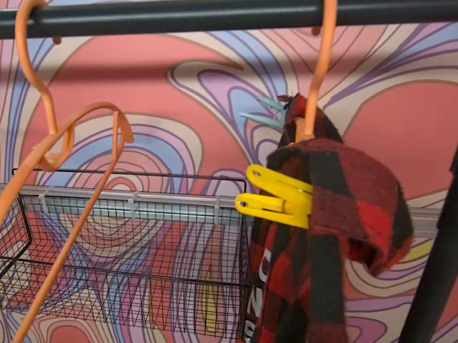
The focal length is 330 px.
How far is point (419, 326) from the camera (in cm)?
29.2
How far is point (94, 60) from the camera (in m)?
0.493
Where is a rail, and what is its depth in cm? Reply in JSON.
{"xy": [187, 15], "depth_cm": 22.2}
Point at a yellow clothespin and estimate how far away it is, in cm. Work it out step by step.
Pixel: (276, 198)
Edges: (270, 220), (282, 174)
Apparent size = √((282 − 270)² + (220 − 174)²) = 48 px
Physical size ≈ 2.4 cm
Distance = focal length × physical size ÷ apparent size = 330 × 2.4 ÷ 48 = 16.5 cm
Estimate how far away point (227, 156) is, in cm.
52.1
